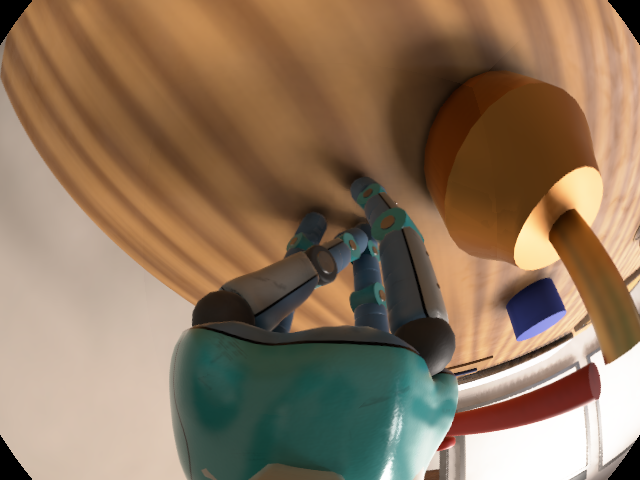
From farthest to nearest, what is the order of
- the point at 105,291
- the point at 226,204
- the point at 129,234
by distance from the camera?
the point at 105,291
the point at 129,234
the point at 226,204

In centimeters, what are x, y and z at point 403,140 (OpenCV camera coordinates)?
(4.3, -5.1, 10.2)

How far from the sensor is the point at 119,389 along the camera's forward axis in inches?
8.75

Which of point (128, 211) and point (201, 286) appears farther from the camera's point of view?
point (201, 286)

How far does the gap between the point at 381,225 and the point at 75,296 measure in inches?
18.72

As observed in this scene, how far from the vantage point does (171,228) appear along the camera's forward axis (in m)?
0.160

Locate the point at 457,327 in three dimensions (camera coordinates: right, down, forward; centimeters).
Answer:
(19.6, 12.5, 26.4)

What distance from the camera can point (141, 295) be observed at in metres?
0.344

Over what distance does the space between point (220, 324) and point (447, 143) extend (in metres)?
0.103

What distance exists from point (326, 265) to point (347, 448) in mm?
62

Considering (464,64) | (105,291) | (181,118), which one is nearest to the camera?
(464,64)

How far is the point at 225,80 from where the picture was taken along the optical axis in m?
0.084

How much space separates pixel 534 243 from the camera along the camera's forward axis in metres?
0.065

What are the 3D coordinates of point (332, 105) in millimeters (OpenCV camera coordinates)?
(6, -63, 93)

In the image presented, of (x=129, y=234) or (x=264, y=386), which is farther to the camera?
(x=129, y=234)

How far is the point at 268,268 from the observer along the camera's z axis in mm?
65

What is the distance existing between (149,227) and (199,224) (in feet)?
0.199

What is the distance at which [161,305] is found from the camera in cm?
37.8

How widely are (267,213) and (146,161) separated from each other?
0.096 m

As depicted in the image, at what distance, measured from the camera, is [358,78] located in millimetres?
83

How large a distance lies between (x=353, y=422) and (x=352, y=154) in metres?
0.113

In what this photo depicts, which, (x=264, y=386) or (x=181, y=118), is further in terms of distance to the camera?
(x=181, y=118)

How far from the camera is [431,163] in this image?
9.9cm
